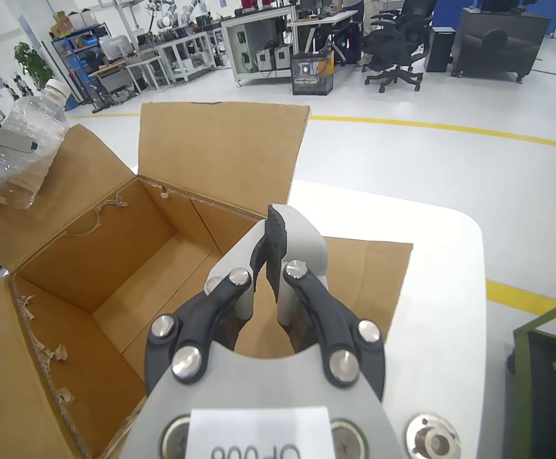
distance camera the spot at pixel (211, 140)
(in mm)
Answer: 259 millimeters
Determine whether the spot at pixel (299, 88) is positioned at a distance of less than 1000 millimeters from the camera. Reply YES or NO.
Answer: NO
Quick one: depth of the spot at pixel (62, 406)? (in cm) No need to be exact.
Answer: 15 centimeters
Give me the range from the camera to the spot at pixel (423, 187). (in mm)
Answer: 1247 millimeters
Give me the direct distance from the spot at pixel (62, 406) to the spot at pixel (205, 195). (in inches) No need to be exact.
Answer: 9 inches
